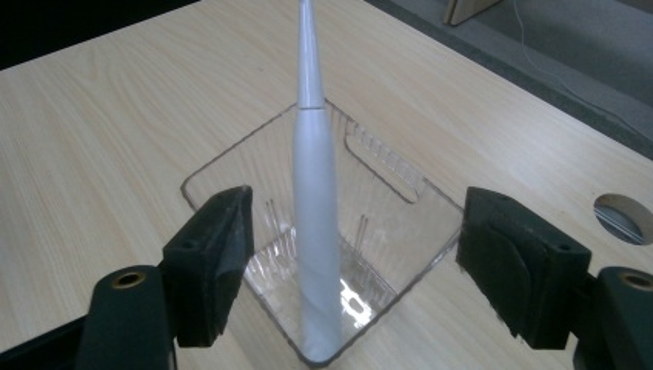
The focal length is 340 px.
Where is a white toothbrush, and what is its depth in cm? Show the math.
Location: (316, 191)
Opposite edges: (292, 181), (334, 180)
Span in pixels = sqrt((334 - 292)**2 + (181 - 180)**2) = 42 px
Actual span ~ 2.2 cm
Distance from the camera = focal length * actual span / span in pixels = 340 * 2.2 / 42 = 17.8 cm
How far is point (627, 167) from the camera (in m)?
0.31
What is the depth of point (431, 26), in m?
1.68
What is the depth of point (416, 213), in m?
0.17
